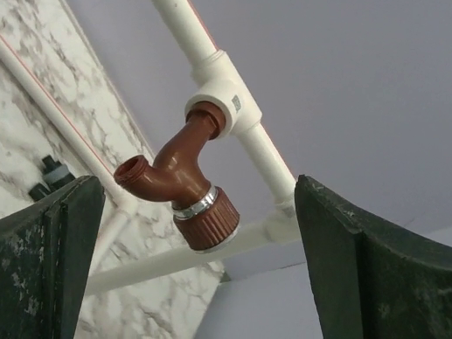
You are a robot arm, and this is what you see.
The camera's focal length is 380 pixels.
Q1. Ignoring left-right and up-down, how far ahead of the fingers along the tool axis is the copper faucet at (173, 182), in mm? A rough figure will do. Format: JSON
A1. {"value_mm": 35}

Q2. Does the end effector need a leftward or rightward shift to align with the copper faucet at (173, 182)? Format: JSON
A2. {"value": "left"}

